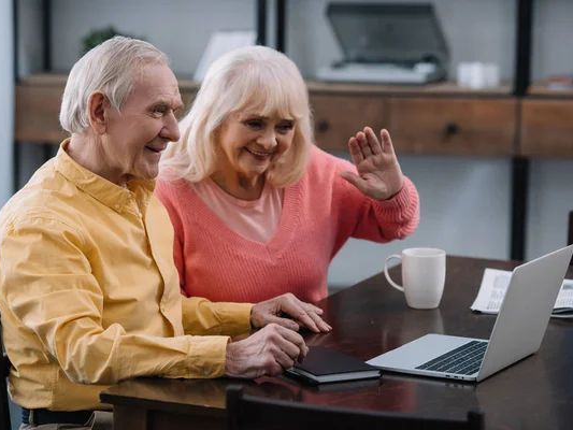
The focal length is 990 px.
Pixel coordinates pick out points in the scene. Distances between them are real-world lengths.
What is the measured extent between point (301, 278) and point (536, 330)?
67 cm

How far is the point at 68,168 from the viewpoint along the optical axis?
1.69 m

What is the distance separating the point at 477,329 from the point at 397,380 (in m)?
0.39

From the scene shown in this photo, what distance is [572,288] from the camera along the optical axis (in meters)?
2.20

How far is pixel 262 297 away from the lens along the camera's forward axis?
7.26 feet

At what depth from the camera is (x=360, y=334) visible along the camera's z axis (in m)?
1.85

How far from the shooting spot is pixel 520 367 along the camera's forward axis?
1.65m

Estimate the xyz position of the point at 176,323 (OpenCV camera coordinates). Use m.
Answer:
(-0.20, 0.20, 1.85)

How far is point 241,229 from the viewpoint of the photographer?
2241 mm

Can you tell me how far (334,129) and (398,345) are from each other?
2216 mm

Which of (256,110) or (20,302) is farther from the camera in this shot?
(256,110)

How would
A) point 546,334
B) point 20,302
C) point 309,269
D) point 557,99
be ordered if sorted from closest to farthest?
point 20,302 < point 546,334 < point 309,269 < point 557,99

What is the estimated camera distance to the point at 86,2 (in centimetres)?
457

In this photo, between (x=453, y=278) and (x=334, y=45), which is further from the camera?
(x=334, y=45)

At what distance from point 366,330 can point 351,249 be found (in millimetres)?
2633

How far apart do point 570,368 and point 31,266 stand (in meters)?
0.89

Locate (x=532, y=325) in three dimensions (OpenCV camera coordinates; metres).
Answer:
(0.42, 0.19, 1.68)

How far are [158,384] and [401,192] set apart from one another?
1.03 metres

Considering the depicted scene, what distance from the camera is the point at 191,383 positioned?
1512 mm

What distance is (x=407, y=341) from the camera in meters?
1.81

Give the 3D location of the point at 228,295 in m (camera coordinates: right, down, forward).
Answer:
(-0.13, 0.18, 2.18)

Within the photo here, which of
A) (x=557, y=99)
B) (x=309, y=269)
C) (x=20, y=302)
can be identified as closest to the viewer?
(x=20, y=302)
